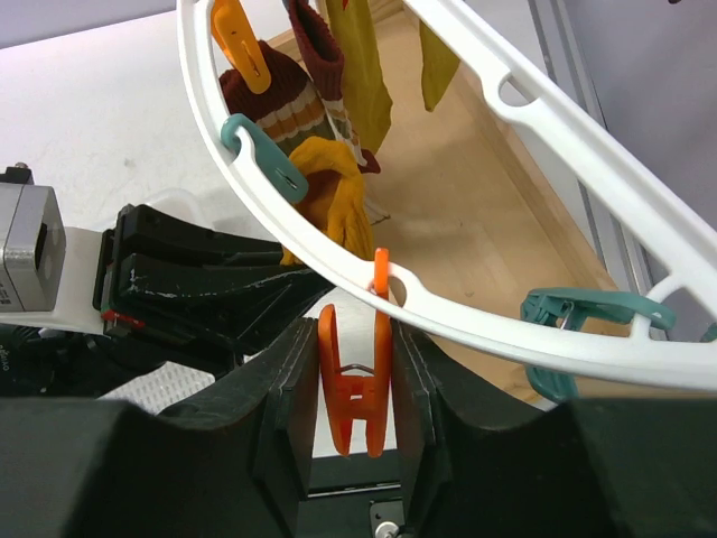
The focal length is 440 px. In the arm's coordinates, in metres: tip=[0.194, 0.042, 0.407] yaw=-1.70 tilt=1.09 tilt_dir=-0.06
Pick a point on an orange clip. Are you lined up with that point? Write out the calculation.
Orange clip: pixel (356, 387)
Where the gripper would land if lowered straight down: (397, 352)
Error right in the image ≈ 0.005 m, after correcting for the viewing angle (in raw pixels, the point is left of the landing spot)
Error up in the image ≈ -0.021 m
Image right, in the arm's axes = (cos(yaw), sin(yaw)) = (cos(-1.70), sin(-1.70)) = (-0.129, -0.992)
Image up, in the arm's axes = (-sin(yaw), cos(yaw)) = (0.992, -0.129)
Move = error right · image right + error up · image up = 0.005 · (-0.129, -0.992) + (-0.021) · (0.992, -0.129) = (-0.021, -0.002) m
Goal = tip + move = (0.194, 0.042) + (-0.021, -0.002) = (0.173, 0.040) m
Length of the move = √((-0.021)² + (-0.002)²) = 0.021 m
Lined up (within 0.02 m)? 0.021 ≥ 0.02, so no
